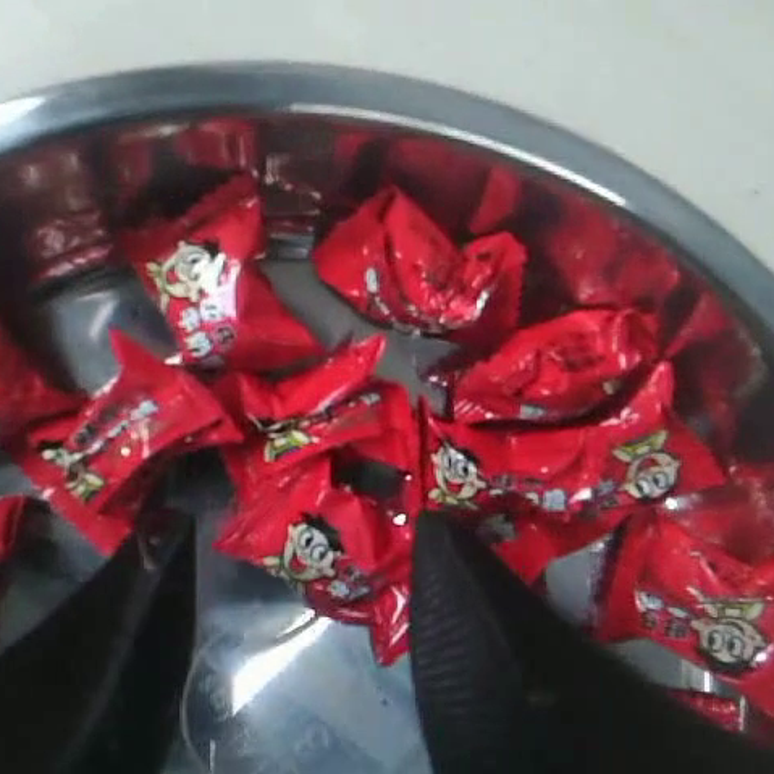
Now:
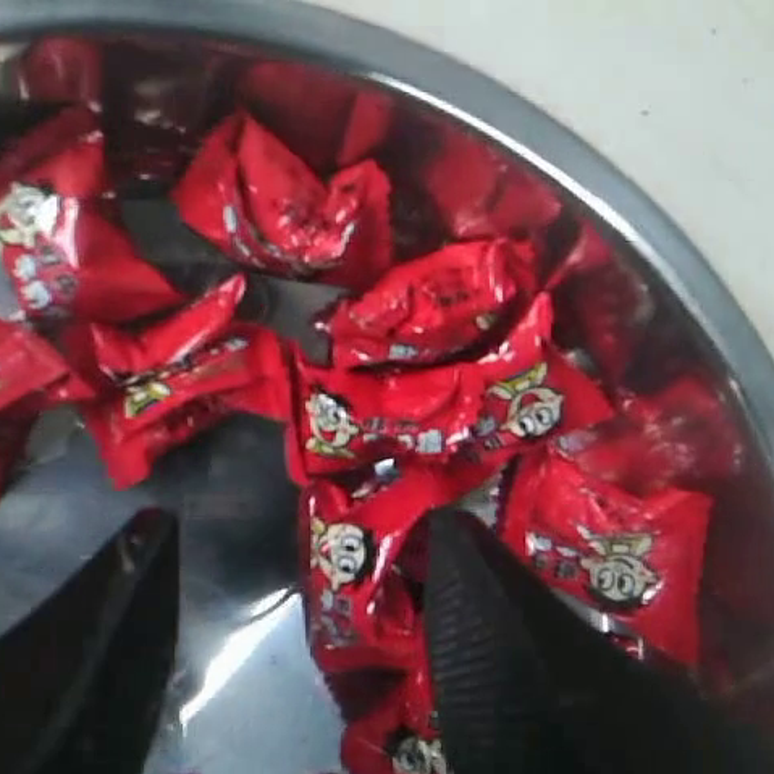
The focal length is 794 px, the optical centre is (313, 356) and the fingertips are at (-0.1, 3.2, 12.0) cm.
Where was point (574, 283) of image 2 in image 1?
[691, 352]
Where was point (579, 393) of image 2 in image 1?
[694, 459]
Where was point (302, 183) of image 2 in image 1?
[442, 250]
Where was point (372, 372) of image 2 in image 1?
[494, 429]
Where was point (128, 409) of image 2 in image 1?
[267, 454]
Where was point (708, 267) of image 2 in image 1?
out of view
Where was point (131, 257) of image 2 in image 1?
[282, 313]
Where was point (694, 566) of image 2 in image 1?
out of view
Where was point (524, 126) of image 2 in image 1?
[650, 201]
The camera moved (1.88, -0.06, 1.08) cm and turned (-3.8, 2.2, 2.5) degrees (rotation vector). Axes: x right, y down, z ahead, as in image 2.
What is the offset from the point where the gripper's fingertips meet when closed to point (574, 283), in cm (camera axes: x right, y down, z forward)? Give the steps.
Same point in image 1: (691, 352)
Lens distortion: small
With the camera's turn undone = (691, 352) rotated by (3.8, -2.2, -2.5) degrees = (654, 284)
Disparity in x = 654 - 574 = 80 px
Pixels from centre = 654 - 313 = 341 px
Depth = (focal length * move right - pixels from centre * move ahead) / disparity = (794 * 1.88 - 341 * 1.08) / 80 = (1492.72 - 368.28) / 80 = 1124.44 / 80 = 14.1 cm
Right of the camera = (x - centre x) * depth / focal length = (574 - 313) * 14.1 / 794 = 4.6 cm
Down from the camera = (y - centre y) * depth / focal length = (283 - 356) * 14.1 / 794 = -1.3 cm
From the fingertips = (right, down, depth) - fingertips = (4.6, -1.3, 14.1) - (-0.1, 3.2, 12.0) = (4.7, -4.5, 2.1) cm
Between the fingers? no
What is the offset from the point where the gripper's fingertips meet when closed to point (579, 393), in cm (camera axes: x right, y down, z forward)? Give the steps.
Same point in image 1: (694, 459)
Lens distortion: small
With the camera's turn undone = (694, 459) rotated by (3.8, -2.2, -2.5) degrees = (658, 389)
Disparity in x = 658 - 579 = 79 px
Pixels from centre = 658 - 313 = 345 px
Depth = (focal length * move right - pixels from centre * move ahead) / disparity = (794 * 1.88 - 345 * 1.08) / 79 = (1492.72 - 372.6) / 79 = 1120.12 / 79 = 14.2 cm
Right of the camera = (x - centre x) * depth / focal length = (579 - 313) * 14.2 / 794 = 4.8 cm
Down from the camera = (y - centre y) * depth / focal length = (393 - 356) * 14.2 / 794 = 0.7 cm
From the fingertips = (right, down, depth) - fingertips = (4.8, 0.7, 14.2) - (-0.1, 3.2, 12.0) = (4.9, -2.5, 2.2) cm
Between the fingers? no
